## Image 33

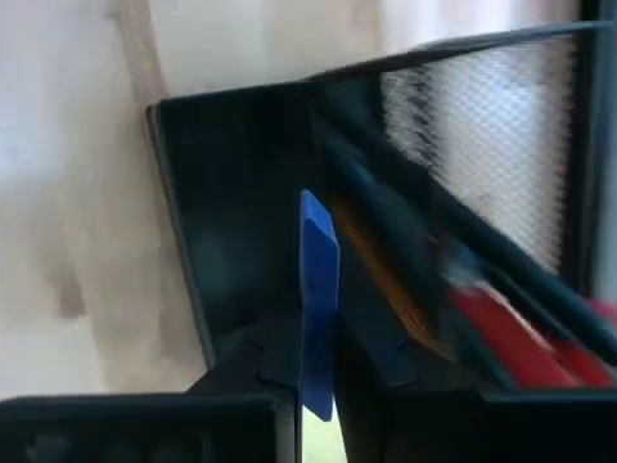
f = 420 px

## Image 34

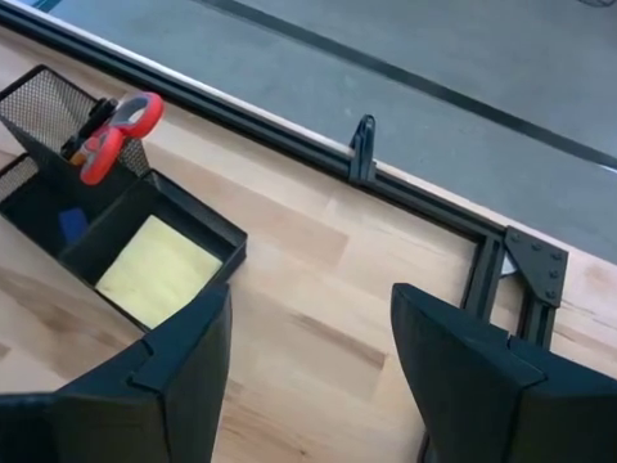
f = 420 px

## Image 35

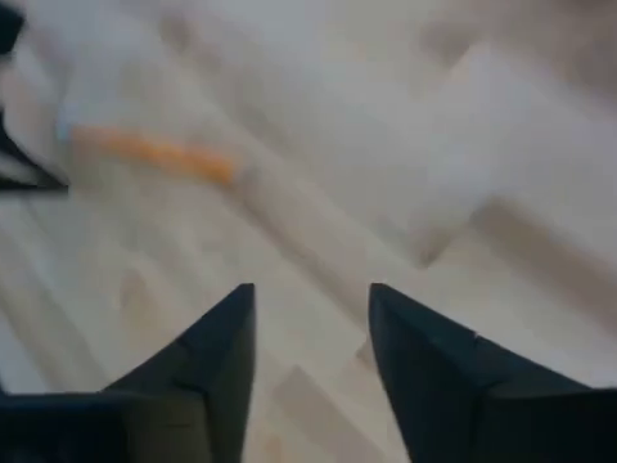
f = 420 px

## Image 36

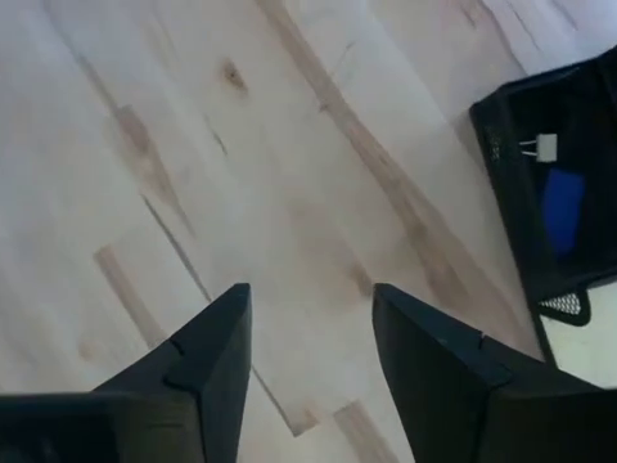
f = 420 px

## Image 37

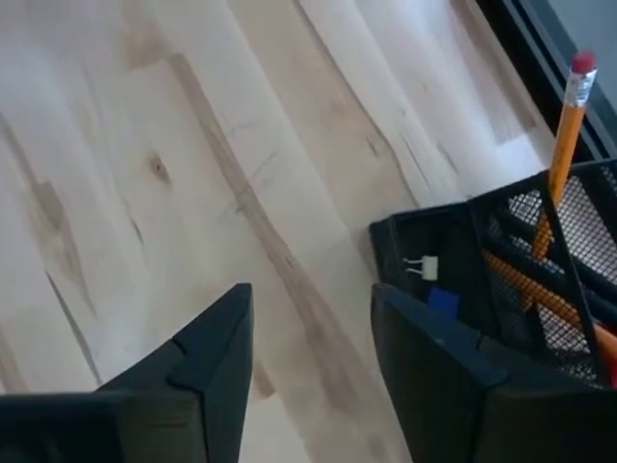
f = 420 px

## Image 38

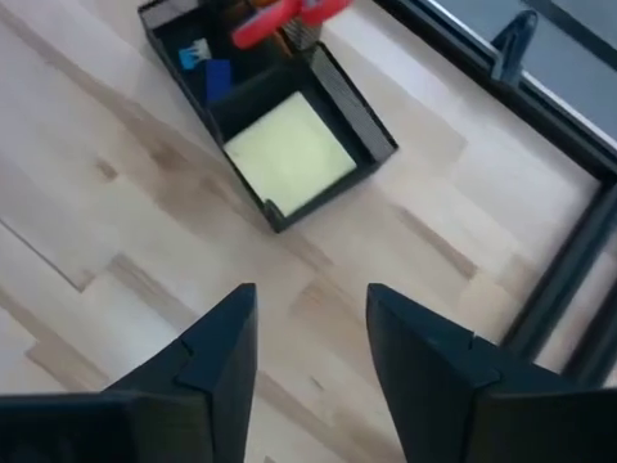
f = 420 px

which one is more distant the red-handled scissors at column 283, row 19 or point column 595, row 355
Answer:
point column 595, row 355
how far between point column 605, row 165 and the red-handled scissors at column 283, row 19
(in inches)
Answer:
12.6 inches
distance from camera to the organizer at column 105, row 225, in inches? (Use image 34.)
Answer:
13.3 inches
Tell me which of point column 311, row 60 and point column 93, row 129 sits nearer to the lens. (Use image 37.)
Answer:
point column 93, row 129
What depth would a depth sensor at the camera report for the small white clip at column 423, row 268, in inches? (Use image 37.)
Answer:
11.0 inches
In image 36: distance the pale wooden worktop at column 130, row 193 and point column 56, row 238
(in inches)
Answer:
2.1 inches
